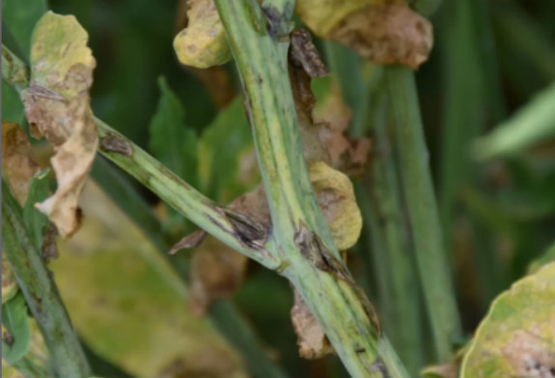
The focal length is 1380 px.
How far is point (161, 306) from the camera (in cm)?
57.0
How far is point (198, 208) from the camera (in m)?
0.327
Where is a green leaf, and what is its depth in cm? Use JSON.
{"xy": [173, 136], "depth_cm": 44.4}
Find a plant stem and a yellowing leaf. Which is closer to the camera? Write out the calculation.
Plant stem: pixel (382, 210), depth ≈ 46.2 cm
Yellowing leaf: pixel (62, 112), depth ≈ 32.2 cm
Comparison: 32.2 < 46.2
Answer: yellowing leaf
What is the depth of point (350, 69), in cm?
45.9
